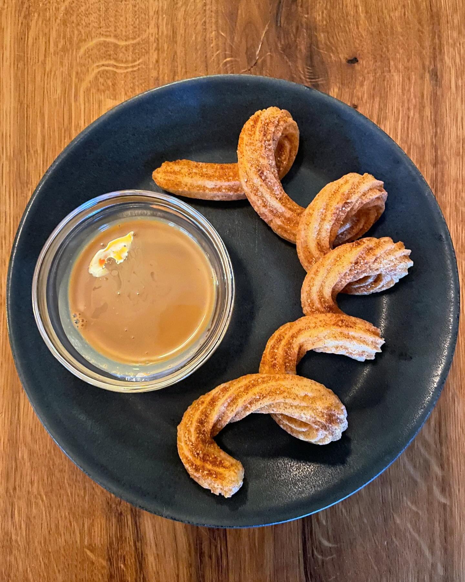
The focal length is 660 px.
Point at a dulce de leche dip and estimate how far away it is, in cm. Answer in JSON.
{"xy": [142, 291], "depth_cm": 32.2}
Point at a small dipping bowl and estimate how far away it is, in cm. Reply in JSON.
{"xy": [60, 280], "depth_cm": 32.5}
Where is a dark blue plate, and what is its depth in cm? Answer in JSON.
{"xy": [258, 309], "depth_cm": 32.2}
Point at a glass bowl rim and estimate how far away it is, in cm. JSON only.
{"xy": [204, 346], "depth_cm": 31.1}
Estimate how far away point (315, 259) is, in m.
0.309
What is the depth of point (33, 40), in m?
0.349
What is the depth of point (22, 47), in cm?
34.9
